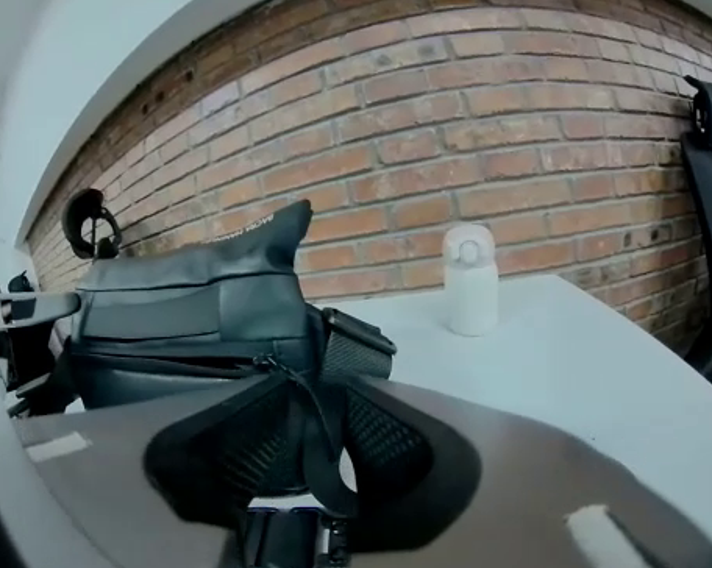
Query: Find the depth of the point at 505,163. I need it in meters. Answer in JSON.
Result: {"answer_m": 0.364}
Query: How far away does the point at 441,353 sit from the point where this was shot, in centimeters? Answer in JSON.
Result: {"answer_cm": 28.7}
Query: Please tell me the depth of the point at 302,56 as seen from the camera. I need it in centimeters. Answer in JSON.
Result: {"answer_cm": 33.5}
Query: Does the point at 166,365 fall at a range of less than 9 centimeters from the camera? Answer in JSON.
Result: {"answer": false}
